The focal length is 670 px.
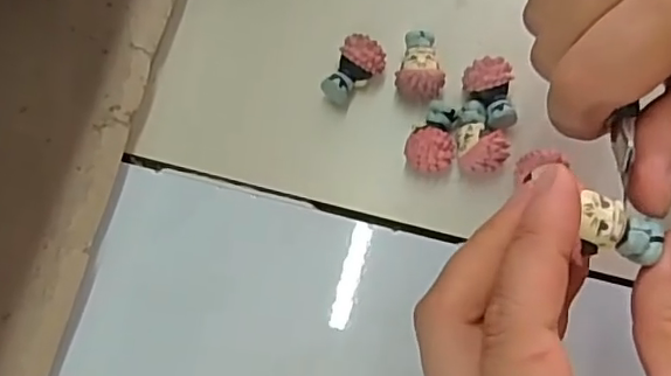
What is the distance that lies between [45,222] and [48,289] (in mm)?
27

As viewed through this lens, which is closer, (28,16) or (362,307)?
(362,307)

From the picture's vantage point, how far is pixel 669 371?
156mm

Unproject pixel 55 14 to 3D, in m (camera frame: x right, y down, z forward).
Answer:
(-0.123, -0.076, 0.295)

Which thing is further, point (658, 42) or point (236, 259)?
point (236, 259)

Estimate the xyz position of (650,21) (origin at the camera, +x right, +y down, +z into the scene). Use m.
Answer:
(0.077, -0.041, 0.164)

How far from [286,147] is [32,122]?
10.8 centimetres

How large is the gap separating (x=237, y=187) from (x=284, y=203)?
0.022 m

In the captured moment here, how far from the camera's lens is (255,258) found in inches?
10.94

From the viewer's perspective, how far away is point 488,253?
16.6 centimetres

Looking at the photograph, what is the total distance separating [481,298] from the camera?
163 mm

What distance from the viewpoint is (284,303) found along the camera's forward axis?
0.272 metres

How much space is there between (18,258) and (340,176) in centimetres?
13.3

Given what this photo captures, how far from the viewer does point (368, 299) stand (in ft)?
0.880

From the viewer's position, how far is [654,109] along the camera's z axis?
0.177m

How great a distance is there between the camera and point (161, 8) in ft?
0.959

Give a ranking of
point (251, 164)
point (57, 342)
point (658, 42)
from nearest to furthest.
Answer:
point (658, 42) < point (57, 342) < point (251, 164)

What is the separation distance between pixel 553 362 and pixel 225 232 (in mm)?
168

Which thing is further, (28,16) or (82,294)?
(28,16)

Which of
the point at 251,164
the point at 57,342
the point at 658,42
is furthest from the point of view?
the point at 251,164

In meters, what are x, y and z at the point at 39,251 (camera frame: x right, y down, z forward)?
(-0.117, 0.025, 0.267)

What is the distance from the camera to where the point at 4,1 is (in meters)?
0.299

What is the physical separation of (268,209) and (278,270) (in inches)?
1.01
